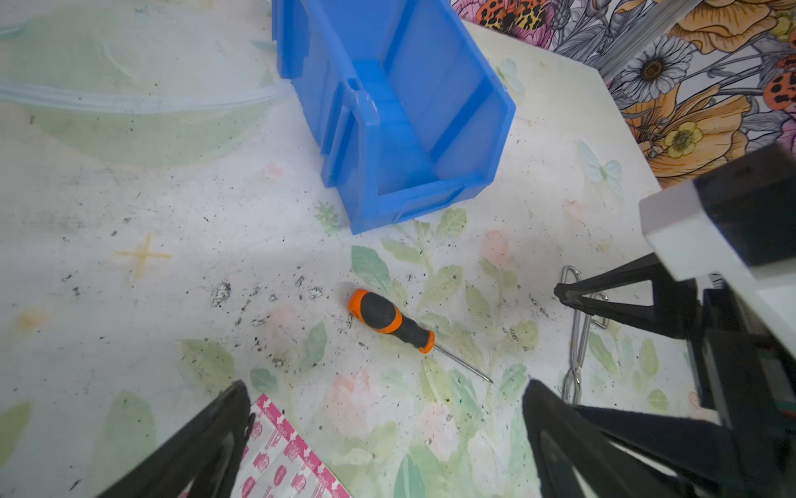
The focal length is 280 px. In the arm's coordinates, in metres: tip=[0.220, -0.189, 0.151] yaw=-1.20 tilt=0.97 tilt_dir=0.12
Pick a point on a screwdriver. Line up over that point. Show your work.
Screwdriver: at (390, 321)
Spot straight below the gripper: (321, 395)
Gap right in the image ≈ 0.045 m
Gap up in the image ≈ 0.050 m
Image right, in the arm's axes = (cos(yaw), sin(yaw)) = (cos(-1.20), sin(-1.20)) = (0.362, -0.932)
Image up, in the arm's axes = (-sin(yaw), cos(yaw)) = (0.932, 0.362)
Move = gap right · image right + gap up · image up = 0.045 · (0.362, -0.932) + 0.050 · (0.932, 0.362) = (0.063, -0.024) m
Target = tip + move = (0.220, -0.189) + (0.063, -0.024) = (0.283, -0.213) m
Distance to move = √(0.063² + (-0.024)²) = 0.067 m
Lined up before moving (within 0.02 m)? 0.067 ≥ 0.02, so no
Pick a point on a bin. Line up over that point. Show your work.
Bin: at (456, 108)
Spot straight below the gripper: (321, 395)
Gap right in the image ≈ 0.099 m
Gap up in the image ≈ 0.245 m
Image right, in the arm's axes = (cos(yaw), sin(yaw)) = (cos(-1.20), sin(-1.20)) = (0.362, -0.932)
Image up, in the arm's axes = (-sin(yaw), cos(yaw)) = (0.932, 0.362)
Move = gap right · image right + gap up · image up = 0.099 · (0.362, -0.932) + 0.245 · (0.932, 0.362) = (0.264, -0.004) m
Target = tip + move = (0.220, -0.189) + (0.264, -0.004) = (0.484, -0.193) m
Distance to move = √(0.264² + (-0.004)²) = 0.264 m
Lined up before moving (within 0.02 m)? 0.264 ≥ 0.02, so no
